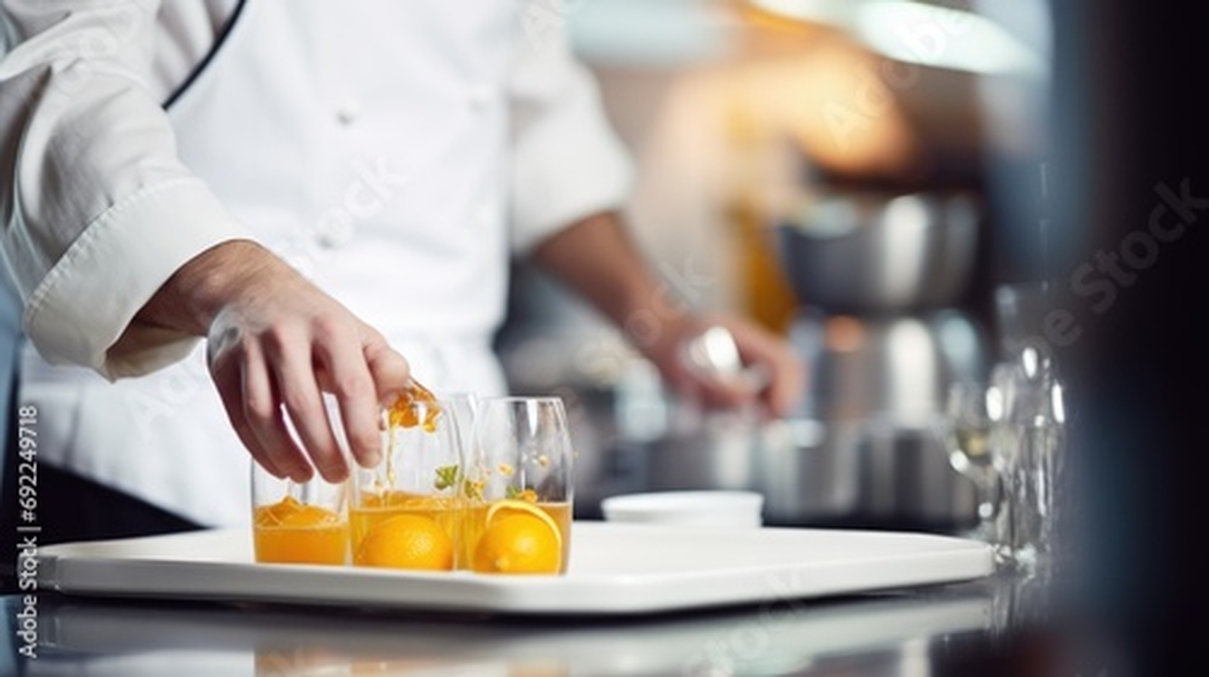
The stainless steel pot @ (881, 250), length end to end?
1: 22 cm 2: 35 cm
1: 22 cm
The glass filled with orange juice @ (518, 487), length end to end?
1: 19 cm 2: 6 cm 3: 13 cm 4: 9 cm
4: 9 cm
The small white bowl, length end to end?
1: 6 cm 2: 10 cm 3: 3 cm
2: 10 cm
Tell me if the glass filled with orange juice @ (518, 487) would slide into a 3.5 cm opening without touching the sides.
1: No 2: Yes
1: No
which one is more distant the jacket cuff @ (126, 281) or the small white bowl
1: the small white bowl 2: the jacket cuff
1: the small white bowl
